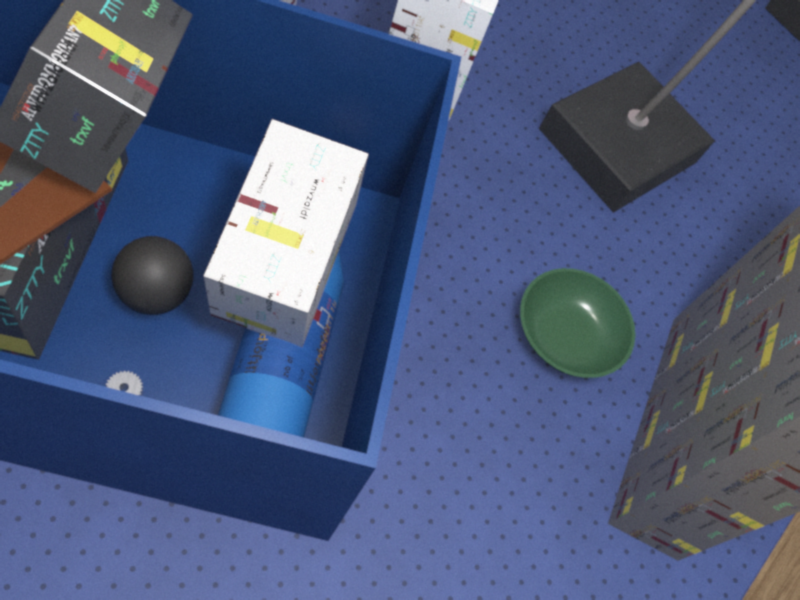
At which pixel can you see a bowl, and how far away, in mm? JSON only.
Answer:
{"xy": [577, 323], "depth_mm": 705}

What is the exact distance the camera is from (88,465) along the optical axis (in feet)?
1.74

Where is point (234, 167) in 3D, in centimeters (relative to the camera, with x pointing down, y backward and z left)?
(-11.0, -70.4, 13.7)

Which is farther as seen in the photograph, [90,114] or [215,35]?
[215,35]

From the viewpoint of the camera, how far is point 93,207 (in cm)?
62.8

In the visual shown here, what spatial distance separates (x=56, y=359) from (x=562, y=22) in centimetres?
59.5

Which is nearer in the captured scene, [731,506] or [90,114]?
[90,114]

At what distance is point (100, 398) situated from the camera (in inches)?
16.66

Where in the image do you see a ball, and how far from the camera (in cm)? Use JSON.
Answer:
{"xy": [152, 275], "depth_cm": 58.4}

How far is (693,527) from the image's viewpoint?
57.8cm

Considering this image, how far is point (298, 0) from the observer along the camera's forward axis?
0.81 metres

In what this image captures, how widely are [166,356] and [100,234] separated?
0.11m

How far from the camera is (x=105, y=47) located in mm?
502

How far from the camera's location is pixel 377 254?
2.280 feet

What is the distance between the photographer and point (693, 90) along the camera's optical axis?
0.88 metres

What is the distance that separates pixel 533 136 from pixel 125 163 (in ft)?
1.20

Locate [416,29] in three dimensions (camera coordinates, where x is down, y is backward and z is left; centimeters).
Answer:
(-19.2, -60.5, -1.2)

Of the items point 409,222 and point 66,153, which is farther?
point 409,222

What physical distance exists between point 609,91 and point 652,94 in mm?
44
